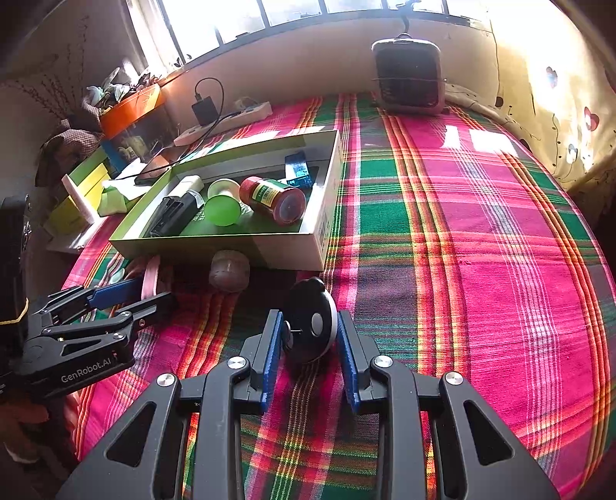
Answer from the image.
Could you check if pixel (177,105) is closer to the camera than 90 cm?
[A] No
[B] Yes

[B]

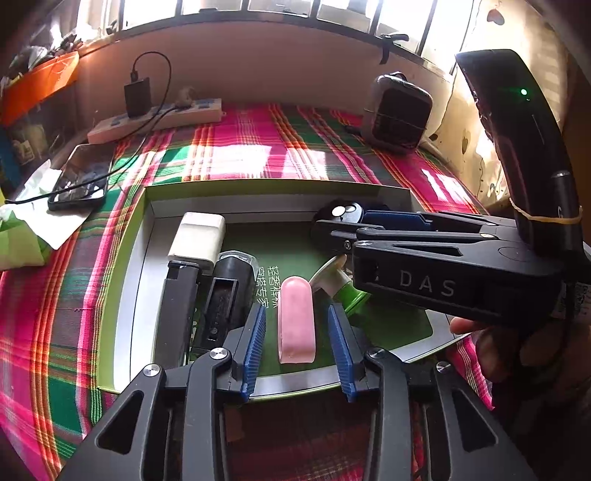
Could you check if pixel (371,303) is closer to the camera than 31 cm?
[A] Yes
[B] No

[A]

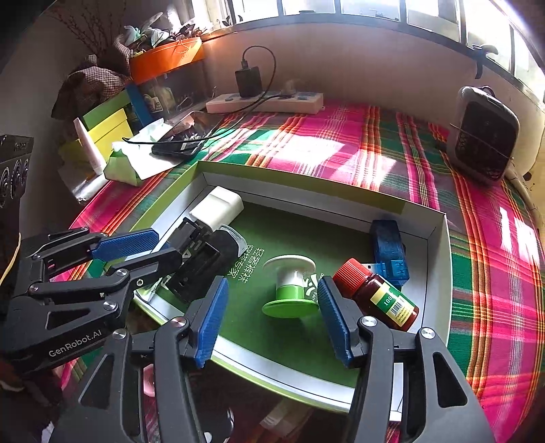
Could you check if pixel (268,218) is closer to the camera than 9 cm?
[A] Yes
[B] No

[B]

